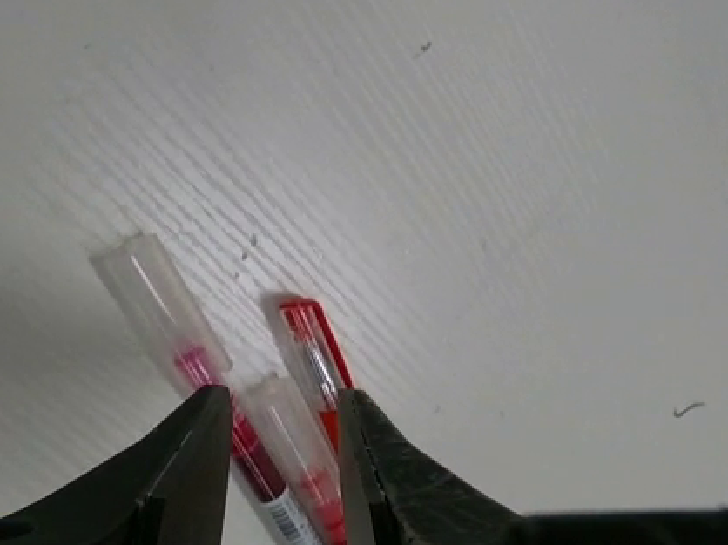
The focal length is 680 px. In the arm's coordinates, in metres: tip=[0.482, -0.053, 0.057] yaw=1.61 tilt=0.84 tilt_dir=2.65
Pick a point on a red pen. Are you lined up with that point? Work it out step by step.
Red pen: pixel (138, 272)
Where the gripper would land if lowered straight down: (211, 360)
Offset right in the picture ≈ -0.018 m
Offset up in the picture ≈ 0.025 m
Picture right, in the arm's axes = (cos(yaw), sin(yaw)) = (cos(1.61), sin(1.61)) = (-0.039, 0.999)
Picture up, in the arm's axes = (-sin(yaw), cos(yaw)) = (-0.999, -0.039)
Move = offset right × picture right + offset up × picture up = -0.018 × (-0.039, 0.999) + 0.025 × (-0.999, -0.039) = (-0.024, -0.019) m
New position = tip + move = (0.482, -0.053) + (-0.024, -0.019) = (0.458, -0.072) m
Distance to move = √((-0.024)² + (-0.019)²) = 0.031 m
Lined up (within 0.02 m)? 0.031 ≥ 0.02, so no
